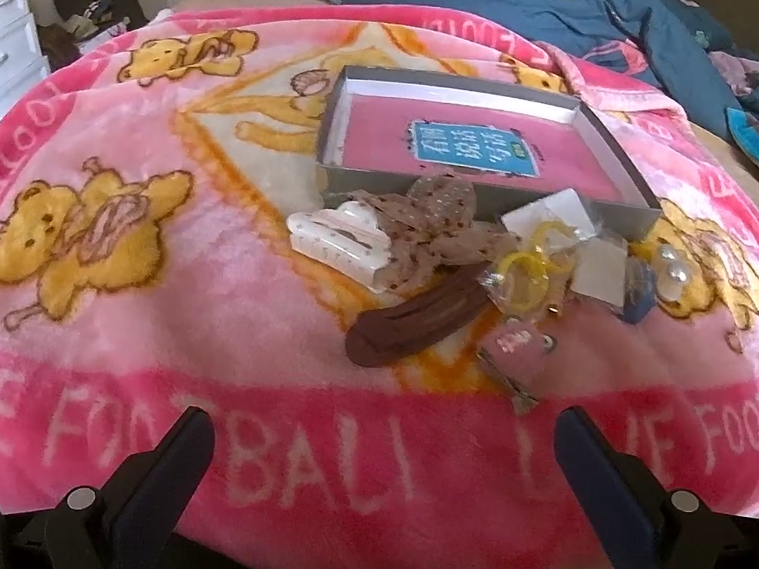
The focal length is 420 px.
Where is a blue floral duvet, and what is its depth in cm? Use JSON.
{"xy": [586, 3], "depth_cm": 54.0}
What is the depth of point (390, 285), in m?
0.252
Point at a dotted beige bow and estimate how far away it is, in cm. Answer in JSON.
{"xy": [444, 219], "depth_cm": 27.8}
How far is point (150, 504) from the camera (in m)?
0.069
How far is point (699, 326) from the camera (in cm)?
27.0
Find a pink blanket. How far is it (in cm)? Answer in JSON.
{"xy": [112, 314], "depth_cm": 22.6}
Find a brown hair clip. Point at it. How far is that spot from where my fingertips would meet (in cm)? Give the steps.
Where the fingertips would meet: pixel (381, 407), depth ≈ 13.1 cm
Brown hair clip: pixel (417, 321), depth ≈ 24.4 cm
Forward = object depth − fingertip depth = 24.4 − 13.1 = 11.3 cm
Right of the fingertips ≈ 2.1 cm
Down from the fingertips ≈ -2.1 cm
Straight-line distance = √(forward² + right² + down²) = √(11.3² + 2.1² + (-2.1)²) = 11.7 cm
